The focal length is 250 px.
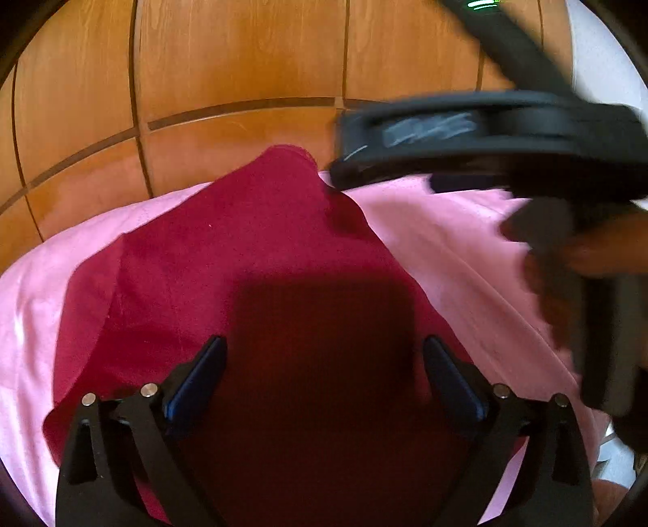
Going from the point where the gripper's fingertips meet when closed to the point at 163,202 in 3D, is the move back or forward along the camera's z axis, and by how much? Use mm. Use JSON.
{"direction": "forward", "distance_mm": 185}

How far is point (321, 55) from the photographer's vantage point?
330 millimetres

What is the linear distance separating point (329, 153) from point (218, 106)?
245mm

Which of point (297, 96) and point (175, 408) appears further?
point (297, 96)

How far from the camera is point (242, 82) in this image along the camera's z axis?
1.074 feet

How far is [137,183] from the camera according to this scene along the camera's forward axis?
0.369m

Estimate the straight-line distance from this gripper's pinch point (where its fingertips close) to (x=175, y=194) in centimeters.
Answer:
34.5

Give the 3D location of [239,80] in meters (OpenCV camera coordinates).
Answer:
(-0.144, -0.320, 0.322)

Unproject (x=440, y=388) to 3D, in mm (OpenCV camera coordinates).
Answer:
(50, 52, 88)

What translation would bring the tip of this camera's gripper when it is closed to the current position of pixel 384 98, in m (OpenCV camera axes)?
(0.128, -0.384, 0.292)

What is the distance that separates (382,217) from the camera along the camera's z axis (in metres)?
0.272

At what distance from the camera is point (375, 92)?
0.409 metres

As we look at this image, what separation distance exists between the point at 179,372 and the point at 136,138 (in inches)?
18.20

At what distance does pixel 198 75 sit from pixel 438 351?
0.483 m

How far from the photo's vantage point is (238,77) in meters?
0.317

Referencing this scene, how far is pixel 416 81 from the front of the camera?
403mm

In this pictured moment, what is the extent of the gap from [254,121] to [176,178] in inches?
7.38

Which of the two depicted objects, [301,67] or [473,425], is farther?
[301,67]

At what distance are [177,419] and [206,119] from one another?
456 millimetres

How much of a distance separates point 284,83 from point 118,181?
37.2cm

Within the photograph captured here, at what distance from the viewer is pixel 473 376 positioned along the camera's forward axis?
0.244 feet

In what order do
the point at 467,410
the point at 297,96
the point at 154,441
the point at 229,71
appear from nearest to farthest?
the point at 154,441
the point at 467,410
the point at 229,71
the point at 297,96

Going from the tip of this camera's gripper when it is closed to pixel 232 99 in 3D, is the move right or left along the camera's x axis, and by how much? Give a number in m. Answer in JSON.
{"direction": "left", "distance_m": 0.158}

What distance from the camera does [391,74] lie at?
384mm

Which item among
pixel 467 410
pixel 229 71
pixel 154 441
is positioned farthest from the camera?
pixel 229 71

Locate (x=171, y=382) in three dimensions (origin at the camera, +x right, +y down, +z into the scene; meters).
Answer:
(-0.054, 0.042, 0.070)

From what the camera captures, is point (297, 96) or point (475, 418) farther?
point (297, 96)
